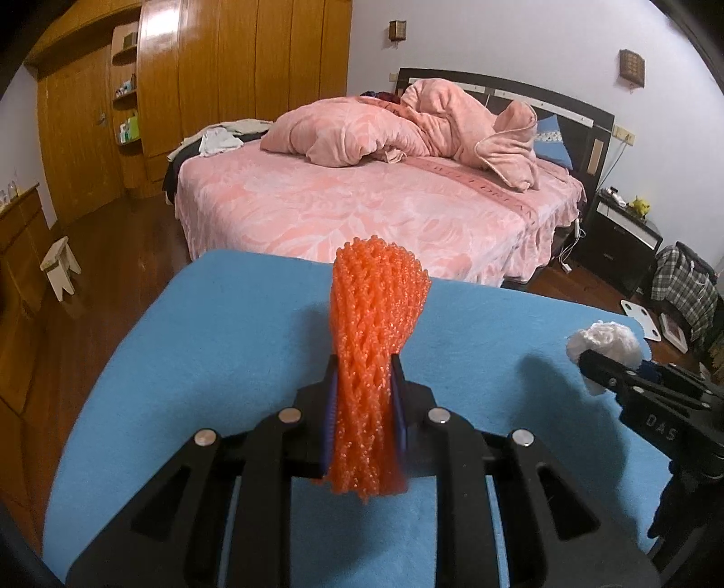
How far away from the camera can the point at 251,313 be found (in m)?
0.233

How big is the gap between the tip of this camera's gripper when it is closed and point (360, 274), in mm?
46

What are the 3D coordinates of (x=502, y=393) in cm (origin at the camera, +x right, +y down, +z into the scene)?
(10.4, 7.2, 18.2)

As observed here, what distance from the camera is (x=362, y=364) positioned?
0.338 ft

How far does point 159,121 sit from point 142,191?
70.1cm

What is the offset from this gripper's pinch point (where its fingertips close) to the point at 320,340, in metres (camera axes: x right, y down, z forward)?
(-0.034, -0.001, 0.085)

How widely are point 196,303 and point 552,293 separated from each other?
4.584 ft

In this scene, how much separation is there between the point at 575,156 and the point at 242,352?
2125 millimetres

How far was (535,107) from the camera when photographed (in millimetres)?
1359

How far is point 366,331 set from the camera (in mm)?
115

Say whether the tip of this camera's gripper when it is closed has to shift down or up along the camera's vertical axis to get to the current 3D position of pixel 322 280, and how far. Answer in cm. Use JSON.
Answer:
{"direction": "up", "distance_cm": 5.2}

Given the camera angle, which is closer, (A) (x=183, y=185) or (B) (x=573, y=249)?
(A) (x=183, y=185)

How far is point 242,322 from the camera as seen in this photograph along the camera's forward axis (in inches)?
8.80

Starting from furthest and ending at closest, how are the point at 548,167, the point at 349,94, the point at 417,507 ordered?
the point at 349,94
the point at 548,167
the point at 417,507

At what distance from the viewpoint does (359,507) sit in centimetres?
12.3

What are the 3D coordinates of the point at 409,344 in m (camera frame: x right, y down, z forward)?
(0.036, 0.037, 0.216)

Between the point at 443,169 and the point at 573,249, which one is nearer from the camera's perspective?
the point at 443,169

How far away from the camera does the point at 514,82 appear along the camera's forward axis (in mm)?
1374

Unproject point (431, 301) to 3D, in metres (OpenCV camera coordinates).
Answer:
(0.062, 0.003, 0.255)

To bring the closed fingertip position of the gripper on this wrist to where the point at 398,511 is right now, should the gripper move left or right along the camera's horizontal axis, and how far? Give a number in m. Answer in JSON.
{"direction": "right", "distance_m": 0.020}

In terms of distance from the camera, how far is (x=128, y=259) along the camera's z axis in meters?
1.288

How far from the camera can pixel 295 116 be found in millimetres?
772

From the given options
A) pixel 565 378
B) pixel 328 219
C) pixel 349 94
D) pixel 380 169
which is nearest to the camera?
pixel 565 378

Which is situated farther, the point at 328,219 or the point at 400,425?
the point at 328,219

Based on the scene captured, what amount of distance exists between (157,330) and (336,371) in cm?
21.0

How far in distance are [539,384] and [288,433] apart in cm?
20.5

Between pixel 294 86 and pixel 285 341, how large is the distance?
10.480 ft
